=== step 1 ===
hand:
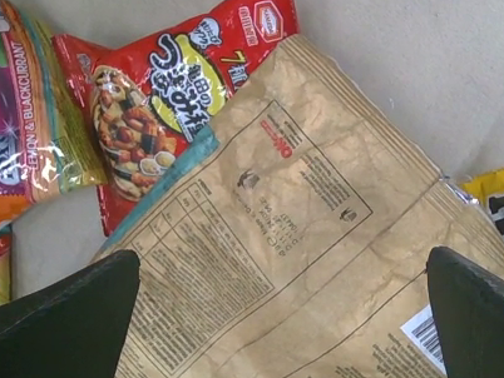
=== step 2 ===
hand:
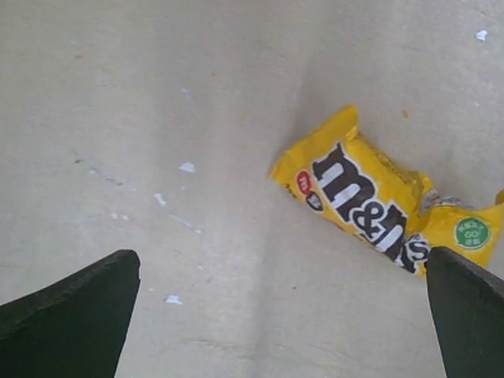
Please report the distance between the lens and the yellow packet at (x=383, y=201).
21.2 cm

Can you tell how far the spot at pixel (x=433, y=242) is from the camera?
22.0 cm

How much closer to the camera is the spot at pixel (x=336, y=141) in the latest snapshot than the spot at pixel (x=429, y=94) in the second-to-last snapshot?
5.3 cm

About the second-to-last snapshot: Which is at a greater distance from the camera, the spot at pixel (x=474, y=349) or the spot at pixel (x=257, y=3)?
the spot at pixel (x=257, y=3)

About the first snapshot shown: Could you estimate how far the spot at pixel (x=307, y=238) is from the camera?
23.0 cm

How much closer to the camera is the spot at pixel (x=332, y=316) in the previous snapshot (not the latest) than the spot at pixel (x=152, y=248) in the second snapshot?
3.5 cm

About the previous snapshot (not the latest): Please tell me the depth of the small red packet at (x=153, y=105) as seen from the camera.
25.3 cm

